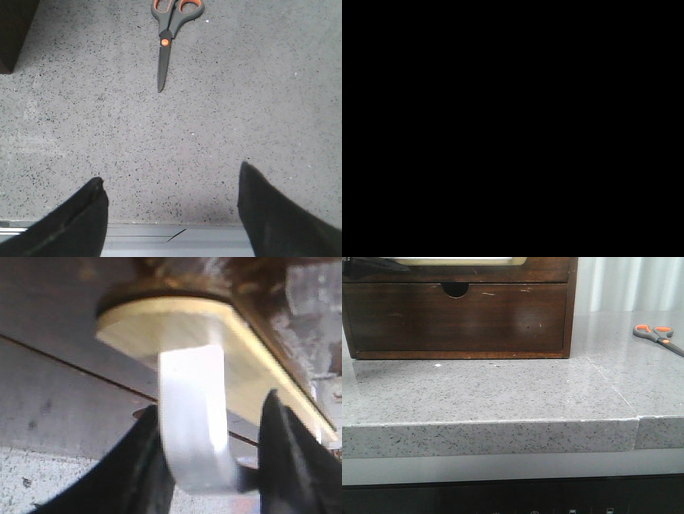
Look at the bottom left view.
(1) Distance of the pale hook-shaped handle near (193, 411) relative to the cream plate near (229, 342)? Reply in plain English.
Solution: The actual distance between the cream plate near (229, 342) and the pale hook-shaped handle near (193, 411) is close to 1.6 cm.
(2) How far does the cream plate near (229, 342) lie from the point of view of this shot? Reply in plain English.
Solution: From the viewpoint of this photo, the cream plate near (229, 342) is 9.6 cm away.
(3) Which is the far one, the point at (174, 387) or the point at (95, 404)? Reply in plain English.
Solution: Comparing the point at (95, 404) and the point at (174, 387), the more distant object is the point at (95, 404).
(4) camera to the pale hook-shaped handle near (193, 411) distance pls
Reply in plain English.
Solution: The depth of the pale hook-shaped handle near (193, 411) is 9.6 cm.
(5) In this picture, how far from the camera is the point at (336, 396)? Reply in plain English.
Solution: The point at (336, 396) sits 16.6 cm from the camera.
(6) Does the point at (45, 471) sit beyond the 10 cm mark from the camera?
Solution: yes
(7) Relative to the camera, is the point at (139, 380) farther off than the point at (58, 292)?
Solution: yes
